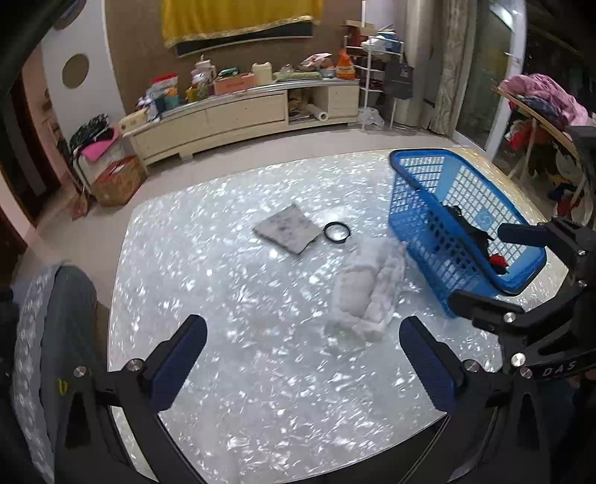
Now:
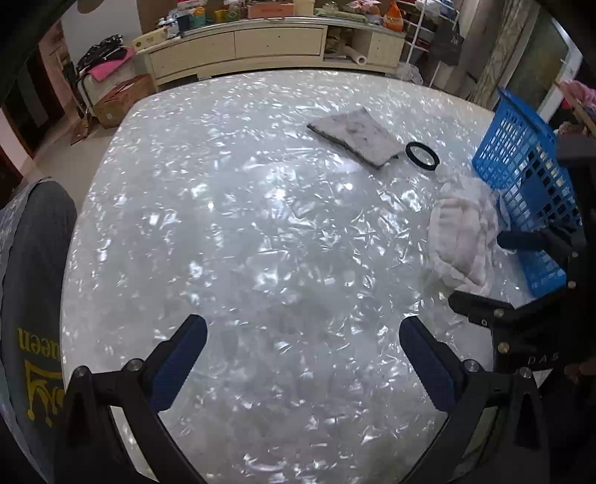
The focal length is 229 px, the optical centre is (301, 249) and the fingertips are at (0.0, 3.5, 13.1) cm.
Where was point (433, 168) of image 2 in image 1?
[344, 241]
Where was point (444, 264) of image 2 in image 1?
[342, 313]
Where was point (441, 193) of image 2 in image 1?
[347, 261]
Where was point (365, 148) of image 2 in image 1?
[290, 241]
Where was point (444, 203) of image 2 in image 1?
[346, 269]
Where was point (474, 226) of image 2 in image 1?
[366, 283]
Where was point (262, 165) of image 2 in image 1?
[225, 265]
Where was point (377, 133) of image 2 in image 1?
[300, 226]
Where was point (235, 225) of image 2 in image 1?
[213, 306]
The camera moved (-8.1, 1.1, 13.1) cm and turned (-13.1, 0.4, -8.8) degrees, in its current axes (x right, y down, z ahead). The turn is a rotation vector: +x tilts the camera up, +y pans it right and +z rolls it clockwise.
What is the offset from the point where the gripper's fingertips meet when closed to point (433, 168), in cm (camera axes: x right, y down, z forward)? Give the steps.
In image 1: (344, 241)
Lens distortion: too large to triangulate
Depth by eye ≈ 22.7 cm
Right of the camera ≈ 15.7 cm
Down from the camera ≈ -9.7 cm
Offset = (right, down, depth) - fingertips = (15.7, -9.7, 22.7) - (0.0, 3.5, 13.1) = (15.7, -13.2, 9.6) cm
Would closing now pinch that exact spot? no
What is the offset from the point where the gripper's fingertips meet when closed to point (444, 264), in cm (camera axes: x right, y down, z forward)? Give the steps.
In image 1: (342, 313)
Lens distortion: too large to triangulate
Depth by eye ≈ 17.1 cm
Right of the camera ≈ 12.5 cm
Down from the camera ≈ 1.3 cm
Offset = (right, down, depth) - fingertips = (12.5, 1.3, 17.1) - (0.0, 3.5, 13.1) = (12.5, -2.2, 4.0) cm
Would closing now pinch that exact spot? no
